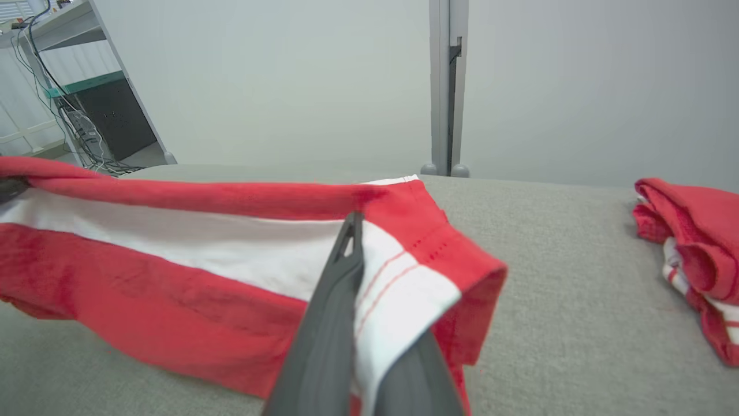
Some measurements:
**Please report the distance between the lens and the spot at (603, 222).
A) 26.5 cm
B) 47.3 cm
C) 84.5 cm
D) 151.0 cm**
A) 26.5 cm

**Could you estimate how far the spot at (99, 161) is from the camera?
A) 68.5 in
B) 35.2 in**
A) 68.5 in

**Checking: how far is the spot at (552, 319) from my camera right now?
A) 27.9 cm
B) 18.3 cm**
B) 18.3 cm

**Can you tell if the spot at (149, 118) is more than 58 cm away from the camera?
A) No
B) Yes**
B) Yes

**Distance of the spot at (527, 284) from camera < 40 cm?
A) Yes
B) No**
A) Yes

